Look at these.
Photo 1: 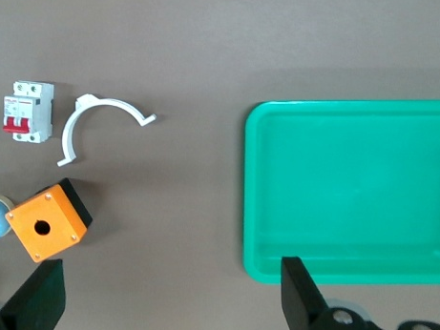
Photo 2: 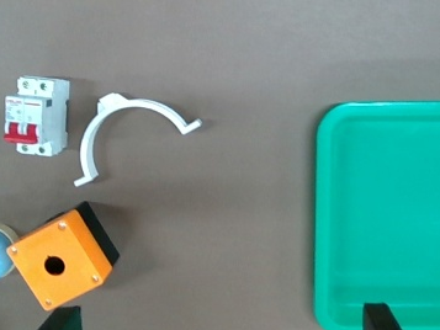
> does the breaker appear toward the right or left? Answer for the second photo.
left
